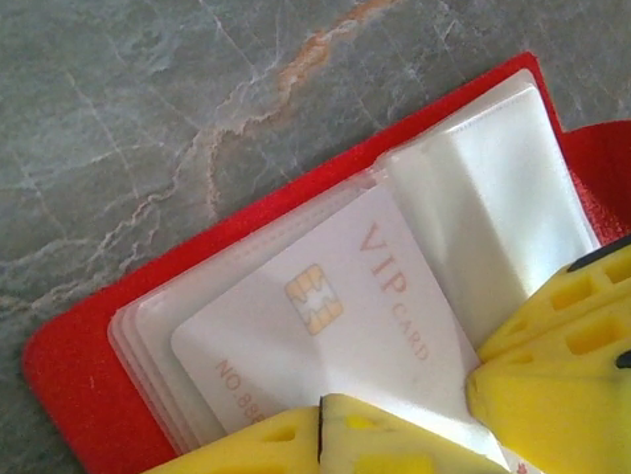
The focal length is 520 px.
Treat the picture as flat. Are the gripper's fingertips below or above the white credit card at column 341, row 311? below
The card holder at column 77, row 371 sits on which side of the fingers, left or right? left
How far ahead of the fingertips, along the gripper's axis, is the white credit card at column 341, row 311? roughly 1.6 cm
